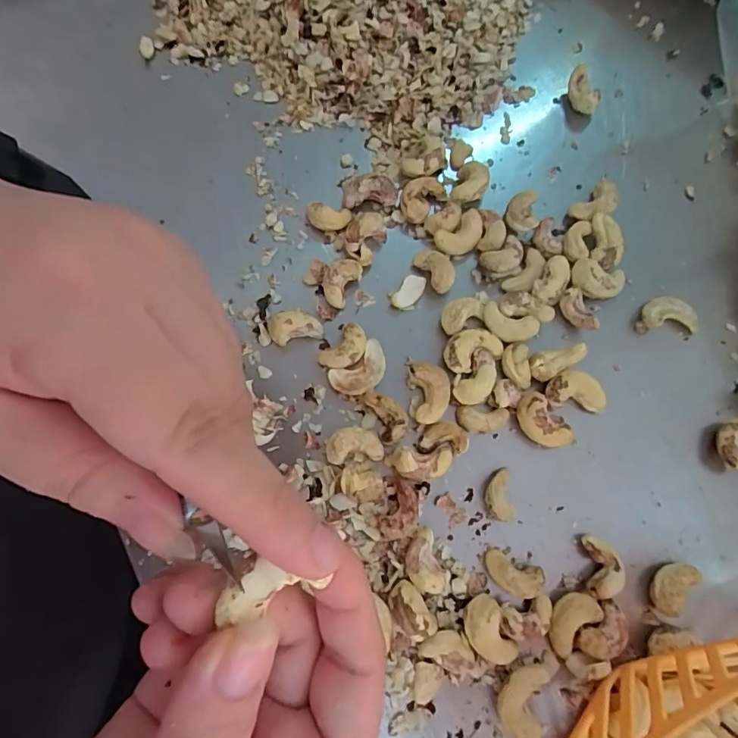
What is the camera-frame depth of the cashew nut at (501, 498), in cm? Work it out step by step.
Edges: (500, 468), (508, 522)
Real span parallel to the image plane ≈ 2.3 cm
Span in pixels = √((508 − 500)² + (522 − 468)²) = 55 px
Focal length ≈ 480 px
Distance from the camera = focal length × real span / span in pixels = 480 × 2.3 / 55 = 20.1 cm
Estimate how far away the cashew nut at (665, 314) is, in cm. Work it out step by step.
Edges: (635, 321), (698, 323)
Real span parallel to the image plane ≈ 3.0 cm
Span in pixels = √((698 − 635)² + (323 − 321)²) = 63 px
Distance from the camera = focal length × real span / span in pixels = 480 × 3.0 / 63 = 22.9 cm
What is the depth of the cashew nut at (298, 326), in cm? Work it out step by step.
Edges: (268, 333), (321, 323)
Real span parallel to the image plane ≈ 2.5 cm
Span in pixels = √((321 − 268)² + (333 − 323)²) = 54 px
Distance from the camera = focal length × real span / span in pixels = 480 × 2.5 / 54 = 22.2 cm
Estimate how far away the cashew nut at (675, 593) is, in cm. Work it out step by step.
Edges: (687, 563), (657, 612)
Real span parallel to the image plane ≈ 2.4 cm
Span in pixels = √((687 − 657)² + (612 − 563)²) = 57 px
Distance from the camera = focal length × real span / span in pixels = 480 × 2.4 / 57 = 20.2 cm
